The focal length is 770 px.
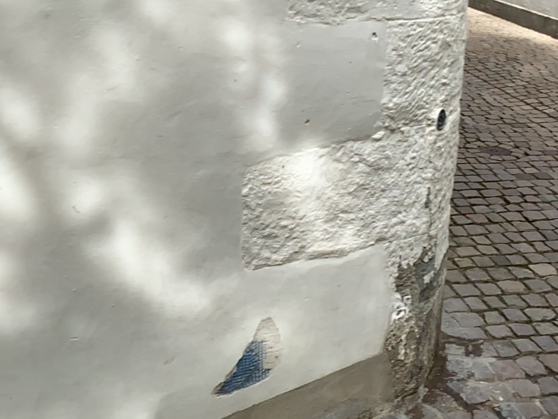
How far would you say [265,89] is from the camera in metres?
1.71

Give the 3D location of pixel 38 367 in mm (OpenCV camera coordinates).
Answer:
(-498, 326, 1628)

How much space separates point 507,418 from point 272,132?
1.17 metres

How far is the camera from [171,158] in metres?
1.65

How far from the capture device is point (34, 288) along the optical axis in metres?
1.57

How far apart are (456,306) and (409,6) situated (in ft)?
4.50

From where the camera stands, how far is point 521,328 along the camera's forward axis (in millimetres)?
2726

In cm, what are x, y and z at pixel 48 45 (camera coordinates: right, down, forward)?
(-43, -30, 143)

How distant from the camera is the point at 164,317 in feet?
5.78

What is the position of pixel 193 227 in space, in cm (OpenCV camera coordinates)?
(-19, 4, 173)

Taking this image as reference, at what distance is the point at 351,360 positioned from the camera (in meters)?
2.15

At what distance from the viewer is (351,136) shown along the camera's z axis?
1.89 metres

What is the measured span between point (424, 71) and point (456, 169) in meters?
2.22

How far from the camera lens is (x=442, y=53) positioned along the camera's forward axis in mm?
1978

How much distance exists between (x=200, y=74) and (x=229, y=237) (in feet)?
1.30

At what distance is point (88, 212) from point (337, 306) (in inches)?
30.0

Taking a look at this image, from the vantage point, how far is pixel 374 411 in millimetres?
2251
